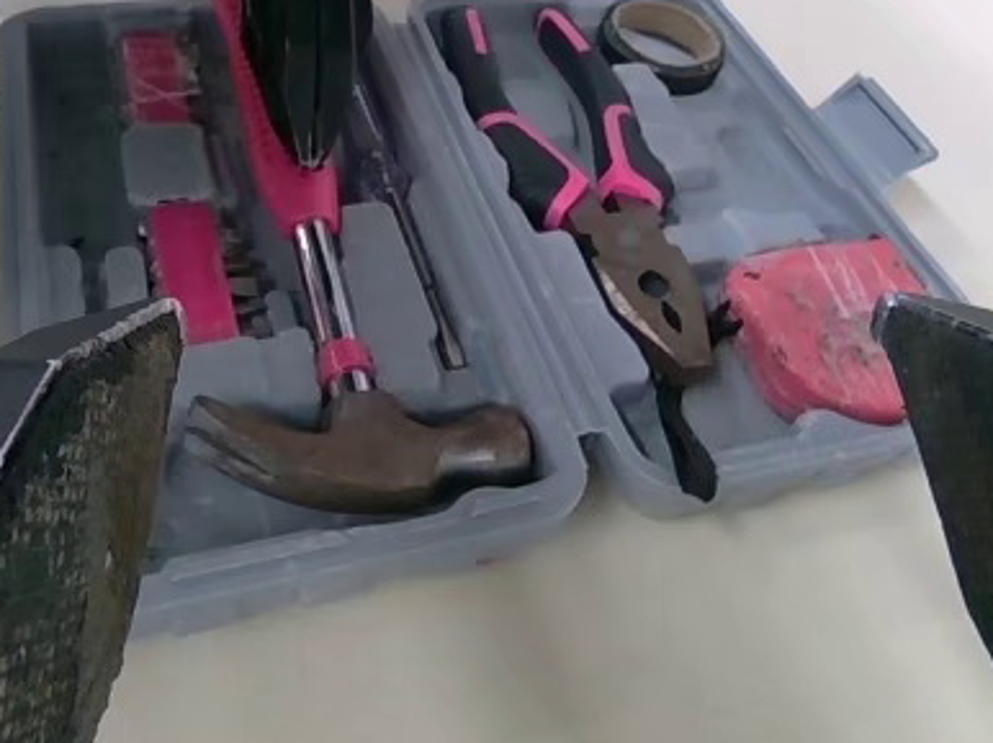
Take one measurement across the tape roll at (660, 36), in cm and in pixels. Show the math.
Physical size ≈ 4.3 cm
Opposite edges: (608, 8), (719, 69)
Apparent size = √((719 − 608)² + (69 − 8)²) = 127 px
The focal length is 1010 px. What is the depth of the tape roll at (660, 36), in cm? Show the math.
Depth = focal length × physical size / apparent size = 1010 × 4.3 / 127 = 34.2 cm
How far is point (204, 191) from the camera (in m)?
0.270
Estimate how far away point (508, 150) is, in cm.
29.5
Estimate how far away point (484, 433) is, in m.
0.230
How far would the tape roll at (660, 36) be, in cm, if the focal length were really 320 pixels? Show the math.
Depth = focal length × physical size / apparent size = 320 × 4.3 / 127 = 10.8 cm
